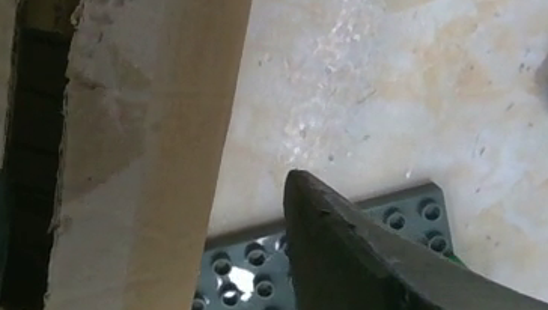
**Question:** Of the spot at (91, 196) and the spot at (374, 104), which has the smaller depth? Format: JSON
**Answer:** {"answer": "spot at (91, 196)"}

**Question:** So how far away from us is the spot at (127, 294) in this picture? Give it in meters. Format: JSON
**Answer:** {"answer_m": 0.166}

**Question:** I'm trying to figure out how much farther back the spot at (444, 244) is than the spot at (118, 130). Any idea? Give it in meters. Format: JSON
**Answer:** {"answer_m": 0.172}

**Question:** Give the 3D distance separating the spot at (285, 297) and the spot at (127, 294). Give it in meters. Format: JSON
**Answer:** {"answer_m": 0.153}

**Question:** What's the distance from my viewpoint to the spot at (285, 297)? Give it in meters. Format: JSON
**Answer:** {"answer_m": 0.311}

